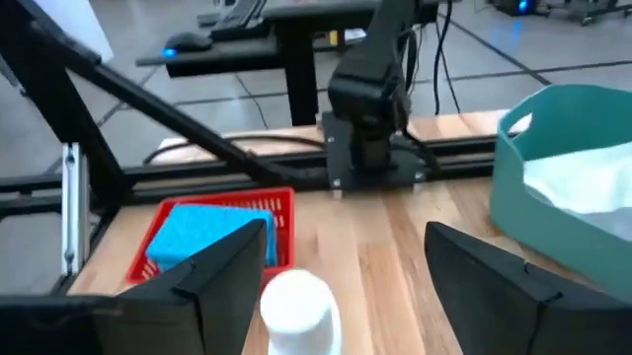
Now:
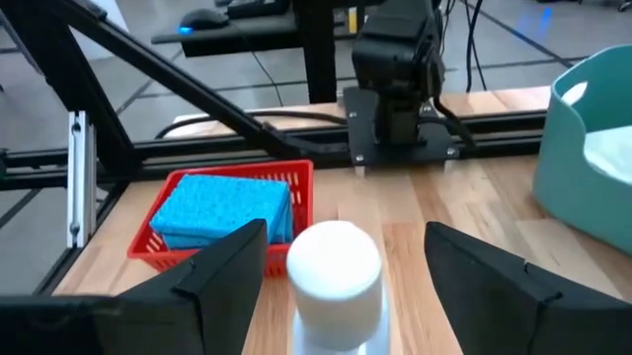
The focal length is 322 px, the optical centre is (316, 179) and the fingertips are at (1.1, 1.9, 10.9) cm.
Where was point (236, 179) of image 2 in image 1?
[223, 208]
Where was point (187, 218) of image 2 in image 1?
[180, 246]
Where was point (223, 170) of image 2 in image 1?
[211, 198]
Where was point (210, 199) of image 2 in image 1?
[200, 227]
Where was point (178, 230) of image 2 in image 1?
[172, 257]
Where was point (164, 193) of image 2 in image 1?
[156, 223]
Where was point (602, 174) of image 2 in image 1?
[539, 199]
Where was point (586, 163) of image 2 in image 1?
[525, 189]
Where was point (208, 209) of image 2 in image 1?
[199, 237]
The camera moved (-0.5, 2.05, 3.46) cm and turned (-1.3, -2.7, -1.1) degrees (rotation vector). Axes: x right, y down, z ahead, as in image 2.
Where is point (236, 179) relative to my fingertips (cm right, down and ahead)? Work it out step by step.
In image 1: (223, 208)
Lens distortion: small
With the camera's turn undone = (223, 208) rotated by (1.3, 2.7, 1.1) degrees = (239, 199)
Shift in y = 199 - 179 = 20 px
Pixels from centre = 199 - 179 = 20 px
Depth = (focal length * move down - pixels from centre * move ahead) / shift = (322 * 2.05 - 20 * 3.46) / 20 = (660.1 - 69.2) / 20 = 590.9 / 20 = 29.5 cm
Right of the camera = (x - centre x) * depth / focal length = (236 - 316) * 29.5 / 322 = -7.3 cm
Down from the camera = (y - centre y) * depth / focal length = (179 - 179) * 29.5 / 322 = 0.0 cm
From the fingertips = (right, down, depth) - fingertips = (-7.3, 0.0, 29.5) - (1.1, 1.9, 10.9) = (-8.4, -1.9, 18.6) cm
Between the fingers? no
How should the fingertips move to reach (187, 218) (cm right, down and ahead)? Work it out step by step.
In image 1: (180, 246)
Lens distortion: small
With the camera's turn undone = (180, 246) rotated by (1.3, 2.7, 1.1) degrees = (197, 235)
Shift in y = 235 - 218 = 17 px
Pixels from centre = 235 - 179 = 56 px
Depth = (focal length * move down - pixels from centre * move ahead) / shift = (322 * 2.05 - 56 * 3.46) / 17 = (660.1 - 193.76) / 17 = 466.34 / 17 = 27.4 cm
Right of the camera = (x - centre x) * depth / focal length = (187 - 316) * 27.4 / 322 = -11.0 cm
Down from the camera = (y - centre y) * depth / focal length = (218 - 179) * 27.4 / 322 = 3.3 cm
From the fingertips = (right, down, depth) - fingertips = (-11.0, 3.3, 27.4) - (1.1, 1.9, 10.9) = (-12.1, 1.4, 16.5) cm
Between the fingers? no
